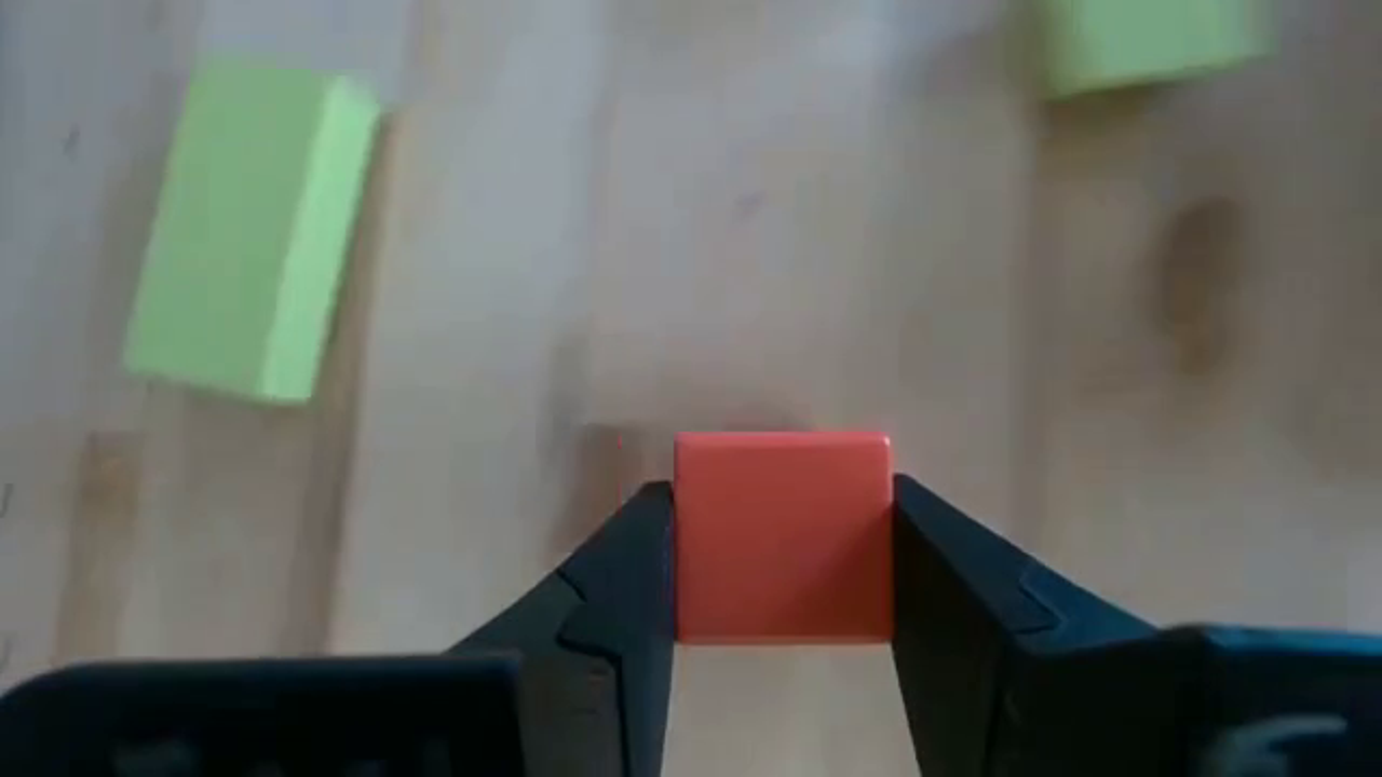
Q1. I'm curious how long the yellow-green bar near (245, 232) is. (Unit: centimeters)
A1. 5.8 cm

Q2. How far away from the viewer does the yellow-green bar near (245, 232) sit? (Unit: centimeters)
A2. 12.2 cm

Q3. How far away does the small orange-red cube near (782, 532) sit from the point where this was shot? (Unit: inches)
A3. 3.7 in

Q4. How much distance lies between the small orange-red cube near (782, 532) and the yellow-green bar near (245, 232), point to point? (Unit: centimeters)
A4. 10.7 cm

